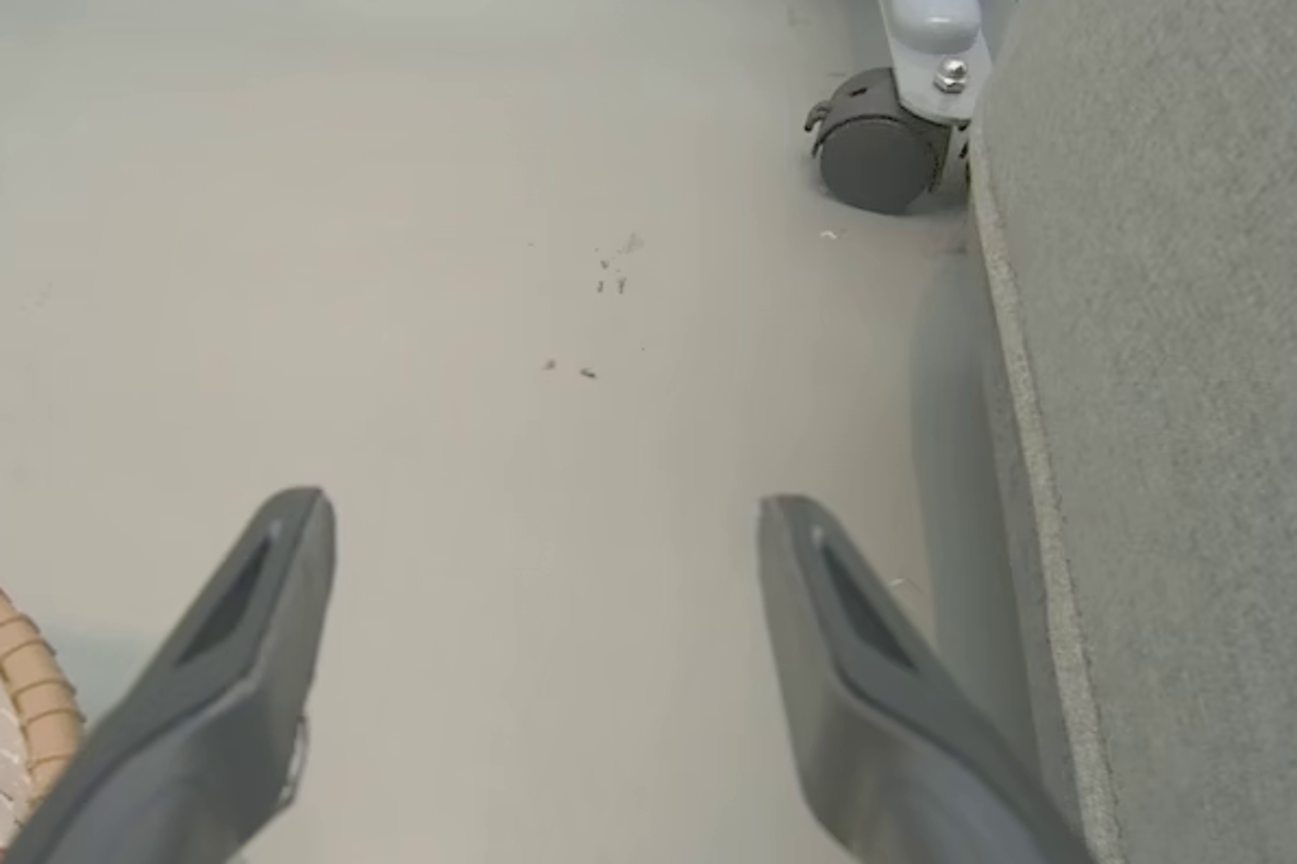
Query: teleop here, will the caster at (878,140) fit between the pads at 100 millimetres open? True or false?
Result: True.
